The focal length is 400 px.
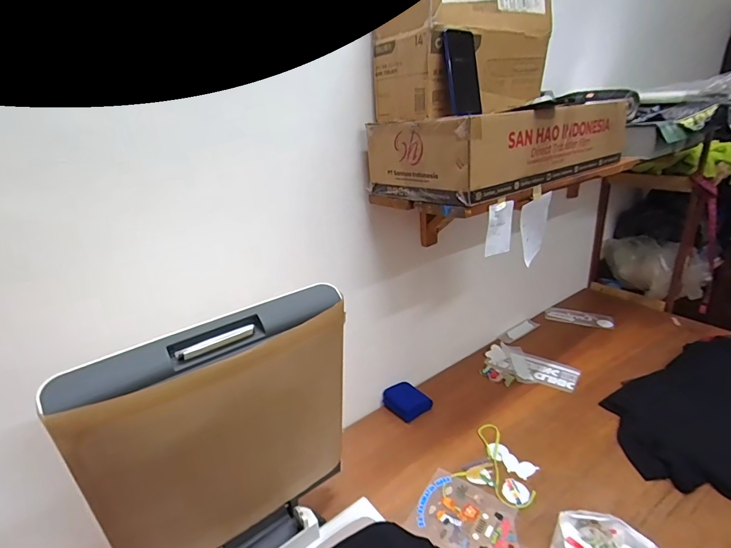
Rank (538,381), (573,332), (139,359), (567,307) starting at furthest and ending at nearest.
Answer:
1. (567,307)
2. (573,332)
3. (538,381)
4. (139,359)

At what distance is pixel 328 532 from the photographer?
76.4 centimetres

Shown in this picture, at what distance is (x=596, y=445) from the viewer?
40.74 inches

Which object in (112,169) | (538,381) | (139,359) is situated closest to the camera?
(139,359)

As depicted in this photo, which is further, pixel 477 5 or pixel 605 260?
pixel 605 260

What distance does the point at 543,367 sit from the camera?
4.315ft

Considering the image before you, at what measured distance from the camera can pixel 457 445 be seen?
1.039 metres

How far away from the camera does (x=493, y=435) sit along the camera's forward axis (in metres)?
1.059

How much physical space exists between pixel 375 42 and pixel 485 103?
10.51 inches

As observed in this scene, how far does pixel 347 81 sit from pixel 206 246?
43.8 centimetres

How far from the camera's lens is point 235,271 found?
30.89 inches

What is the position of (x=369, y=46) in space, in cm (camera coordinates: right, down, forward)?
(1.0, -48.7, 85.9)

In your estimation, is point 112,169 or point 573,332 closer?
point 112,169

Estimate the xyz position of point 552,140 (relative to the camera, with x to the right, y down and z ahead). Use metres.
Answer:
(0.385, -0.275, 0.828)

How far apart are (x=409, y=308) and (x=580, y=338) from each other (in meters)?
0.631

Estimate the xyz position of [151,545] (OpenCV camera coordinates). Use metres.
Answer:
(-0.333, 0.422, 0.625)

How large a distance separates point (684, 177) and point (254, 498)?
165.5 centimetres

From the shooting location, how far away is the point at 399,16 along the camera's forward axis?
80.3 cm

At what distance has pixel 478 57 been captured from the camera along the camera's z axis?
79.0cm

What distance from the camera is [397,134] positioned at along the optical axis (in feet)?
2.657

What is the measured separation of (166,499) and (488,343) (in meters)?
1.115

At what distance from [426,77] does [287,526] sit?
90.9cm

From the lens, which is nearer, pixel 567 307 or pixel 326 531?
pixel 326 531
